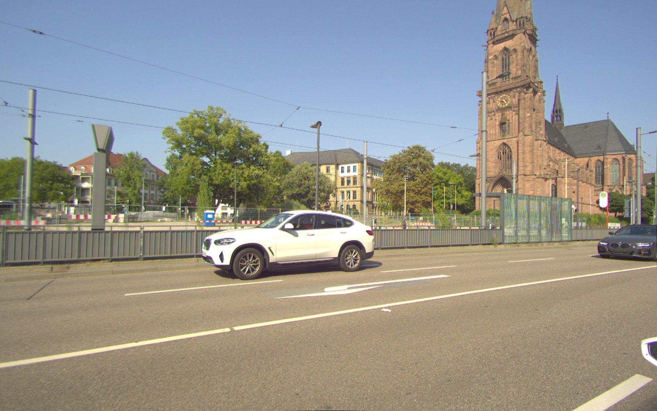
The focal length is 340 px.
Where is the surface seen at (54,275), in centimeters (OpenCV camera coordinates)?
(-655, 154, 799)

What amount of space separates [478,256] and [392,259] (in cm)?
395

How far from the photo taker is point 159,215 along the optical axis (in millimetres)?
73515

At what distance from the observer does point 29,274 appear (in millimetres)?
7752

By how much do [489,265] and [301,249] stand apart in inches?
225

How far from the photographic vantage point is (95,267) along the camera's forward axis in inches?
334

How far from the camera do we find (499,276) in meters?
7.92

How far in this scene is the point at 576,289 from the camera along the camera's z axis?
22.4 feet

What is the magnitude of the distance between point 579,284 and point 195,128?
5922cm

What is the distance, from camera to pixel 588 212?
233 ft

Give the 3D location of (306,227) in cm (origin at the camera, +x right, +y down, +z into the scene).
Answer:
(-62, 47, 864)

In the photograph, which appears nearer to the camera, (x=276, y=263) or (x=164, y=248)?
(x=276, y=263)

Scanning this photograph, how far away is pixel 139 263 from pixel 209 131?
61908 millimetres

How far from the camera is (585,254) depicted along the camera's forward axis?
14274 mm

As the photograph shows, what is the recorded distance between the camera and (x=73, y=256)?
28.5 feet

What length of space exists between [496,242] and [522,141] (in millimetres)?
72650

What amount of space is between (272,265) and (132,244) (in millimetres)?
4320

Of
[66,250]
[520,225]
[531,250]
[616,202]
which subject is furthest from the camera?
[616,202]

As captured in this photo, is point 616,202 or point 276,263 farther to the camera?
point 616,202

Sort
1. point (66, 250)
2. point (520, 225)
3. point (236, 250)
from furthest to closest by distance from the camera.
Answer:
1. point (520, 225)
2. point (66, 250)
3. point (236, 250)

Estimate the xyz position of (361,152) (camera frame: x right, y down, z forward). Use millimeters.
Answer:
(2404, -4204, 26403)

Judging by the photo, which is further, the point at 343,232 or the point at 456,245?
the point at 456,245

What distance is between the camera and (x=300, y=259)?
8.48 metres
